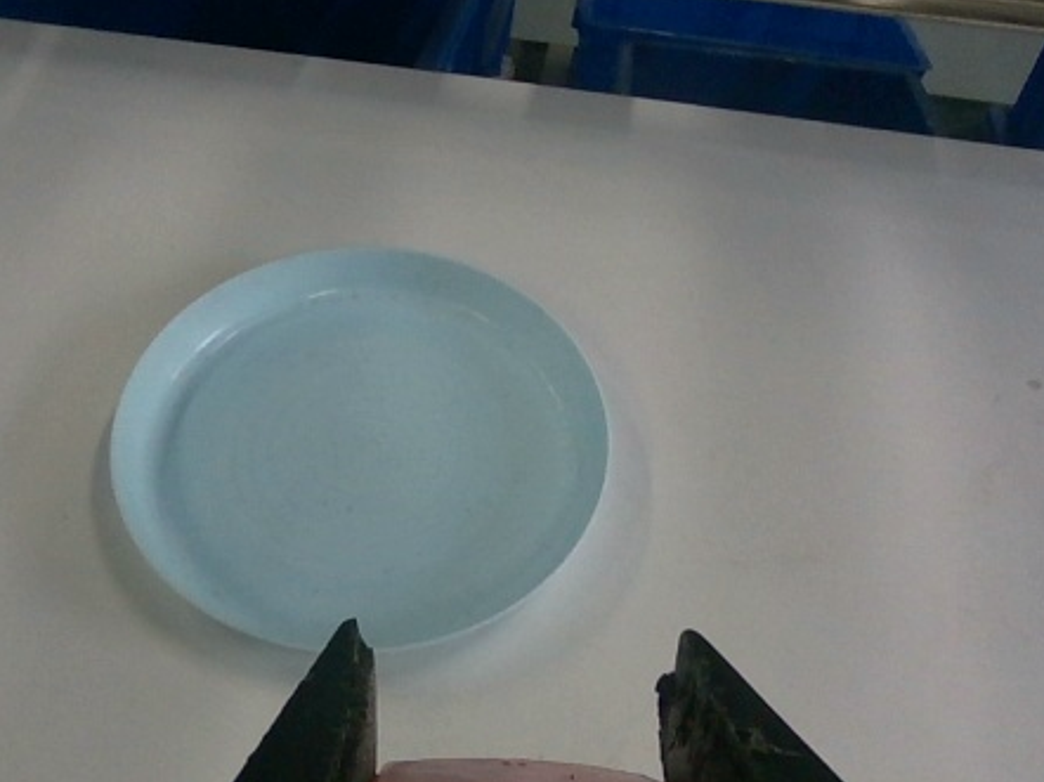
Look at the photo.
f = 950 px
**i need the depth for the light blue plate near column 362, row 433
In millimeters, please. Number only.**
370

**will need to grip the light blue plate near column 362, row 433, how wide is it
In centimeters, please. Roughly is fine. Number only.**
18

